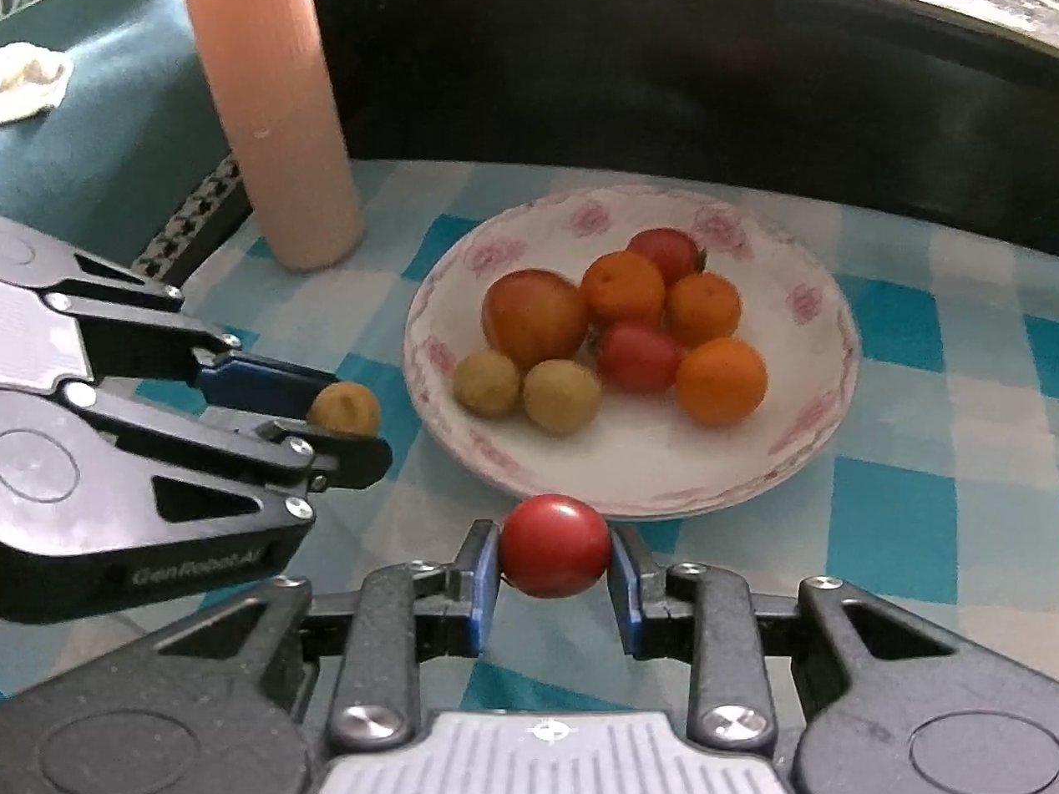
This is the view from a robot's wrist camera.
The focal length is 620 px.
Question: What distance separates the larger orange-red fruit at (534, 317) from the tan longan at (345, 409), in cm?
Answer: approx. 7.9cm

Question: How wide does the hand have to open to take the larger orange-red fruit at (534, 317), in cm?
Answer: approx. 4.1cm

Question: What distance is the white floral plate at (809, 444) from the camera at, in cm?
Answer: approx. 19.2cm

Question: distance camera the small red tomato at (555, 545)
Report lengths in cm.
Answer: approx. 12.5cm

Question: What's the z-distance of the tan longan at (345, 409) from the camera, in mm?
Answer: approx. 178mm

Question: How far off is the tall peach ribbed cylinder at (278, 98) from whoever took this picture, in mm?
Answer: approx. 237mm

